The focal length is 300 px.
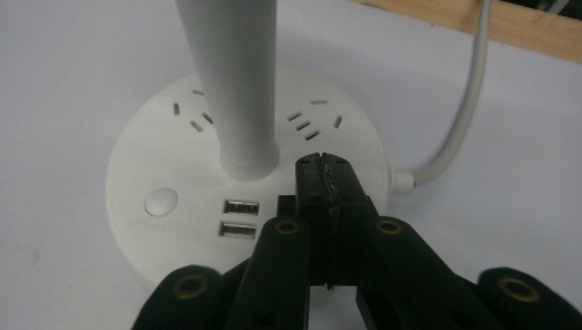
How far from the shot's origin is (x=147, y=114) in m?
0.132

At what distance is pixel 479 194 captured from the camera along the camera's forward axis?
0.153 metres

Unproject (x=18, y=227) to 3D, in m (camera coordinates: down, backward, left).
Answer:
(0.028, -0.134, 0.123)

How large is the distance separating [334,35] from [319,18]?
0.021m

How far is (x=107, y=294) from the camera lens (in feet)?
0.398

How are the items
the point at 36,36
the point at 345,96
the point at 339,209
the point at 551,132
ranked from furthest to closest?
the point at 36,36 > the point at 551,132 > the point at 345,96 > the point at 339,209

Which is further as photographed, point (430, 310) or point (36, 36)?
point (36, 36)

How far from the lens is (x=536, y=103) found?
187 millimetres

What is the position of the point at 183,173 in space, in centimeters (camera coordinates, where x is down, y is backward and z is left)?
(0.3, -11.8, 4.2)

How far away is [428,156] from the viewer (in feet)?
0.535

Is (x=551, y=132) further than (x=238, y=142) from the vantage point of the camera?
Yes

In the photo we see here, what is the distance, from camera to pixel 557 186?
0.516ft

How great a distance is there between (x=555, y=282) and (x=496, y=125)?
0.088 meters

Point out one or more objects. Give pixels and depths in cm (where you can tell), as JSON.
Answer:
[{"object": "stem", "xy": [229, 76], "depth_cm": 7.6}, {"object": "round button", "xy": [162, 201], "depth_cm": 11.2}, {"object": "white cable", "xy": [467, 103]}]

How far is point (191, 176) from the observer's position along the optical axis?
11.7 centimetres

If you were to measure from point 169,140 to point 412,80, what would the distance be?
153mm

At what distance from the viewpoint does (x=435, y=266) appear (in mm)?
60

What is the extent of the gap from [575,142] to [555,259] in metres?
0.080
